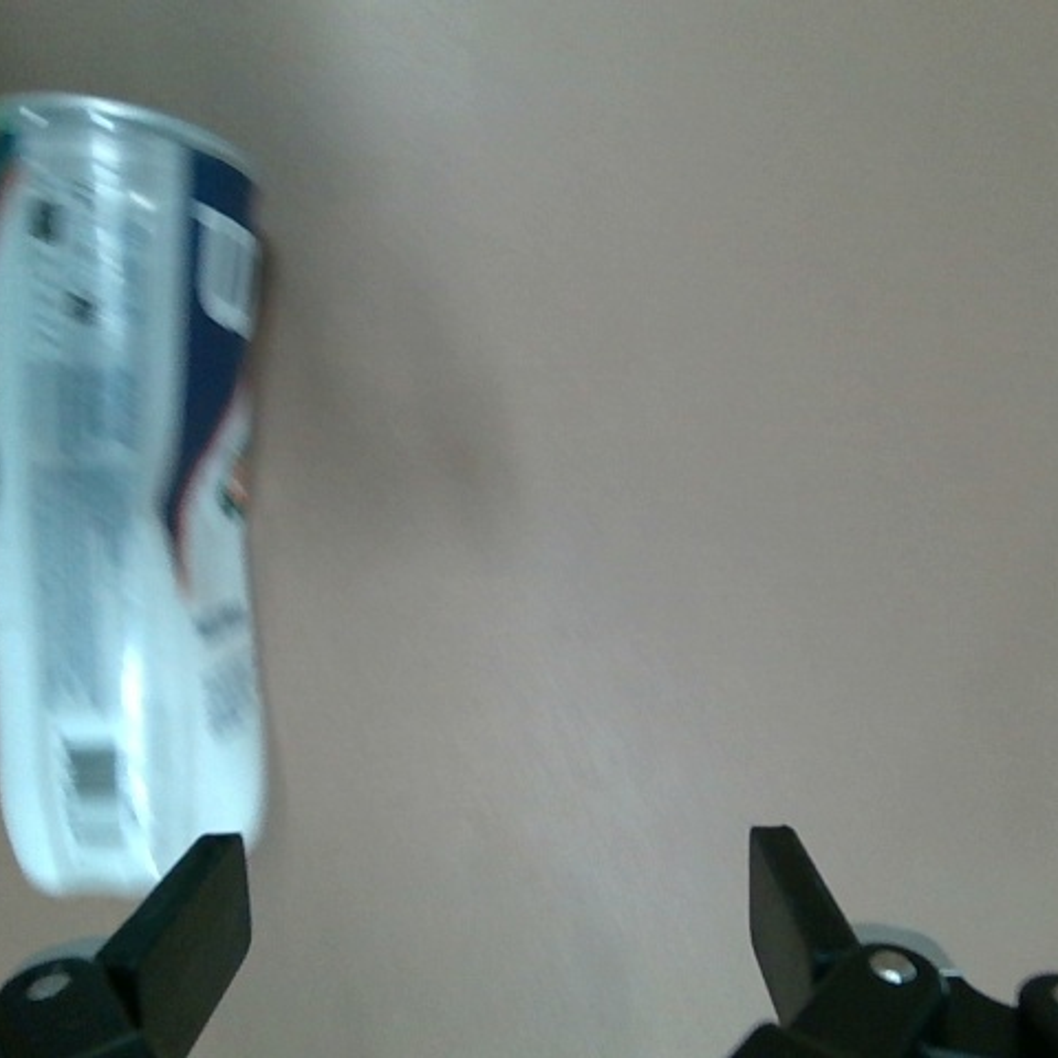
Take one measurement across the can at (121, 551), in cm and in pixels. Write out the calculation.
Actual size ≈ 21.2 cm
Edges: (115, 101), (127, 892)
Apparent size = √((127 − 115)² + (892 − 101)²) = 791 px
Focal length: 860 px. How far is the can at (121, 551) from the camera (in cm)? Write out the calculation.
Distance = focal length × actual size ÷ apparent size = 860 × 21.2 ÷ 791 = 23.0 cm
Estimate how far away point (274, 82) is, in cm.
28.7
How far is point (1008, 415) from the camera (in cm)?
33.7
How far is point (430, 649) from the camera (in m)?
0.309
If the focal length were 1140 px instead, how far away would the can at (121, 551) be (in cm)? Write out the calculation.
Distance = focal length × actual size ÷ apparent size = 1140 × 21.2 ÷ 791 = 30.6 cm
